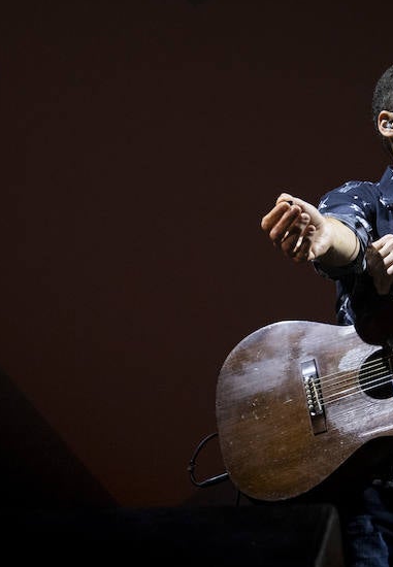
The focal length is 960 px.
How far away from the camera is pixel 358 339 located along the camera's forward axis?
2.69 m

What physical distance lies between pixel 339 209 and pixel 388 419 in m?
0.61

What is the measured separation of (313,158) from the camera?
407cm

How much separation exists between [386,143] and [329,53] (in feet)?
3.76

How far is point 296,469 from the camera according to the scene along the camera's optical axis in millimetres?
2667

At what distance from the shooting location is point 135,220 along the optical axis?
4.02 meters

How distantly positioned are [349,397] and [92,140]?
6.12 feet

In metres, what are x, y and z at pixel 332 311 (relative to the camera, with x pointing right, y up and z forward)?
(0.56, -0.12, 3.95)

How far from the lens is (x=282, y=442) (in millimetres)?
2730

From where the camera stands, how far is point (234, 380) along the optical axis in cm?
288

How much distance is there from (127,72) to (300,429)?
6.51 feet

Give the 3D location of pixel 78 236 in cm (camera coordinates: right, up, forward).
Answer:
(-48, 19, 401)

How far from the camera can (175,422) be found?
3.98 metres

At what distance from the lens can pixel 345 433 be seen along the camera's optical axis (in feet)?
8.57

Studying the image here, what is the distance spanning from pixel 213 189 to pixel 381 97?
108cm

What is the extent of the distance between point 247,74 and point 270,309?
103cm

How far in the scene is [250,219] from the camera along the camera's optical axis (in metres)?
4.04

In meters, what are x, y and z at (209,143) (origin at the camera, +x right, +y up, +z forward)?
(0.05, 0.59, 4.07)
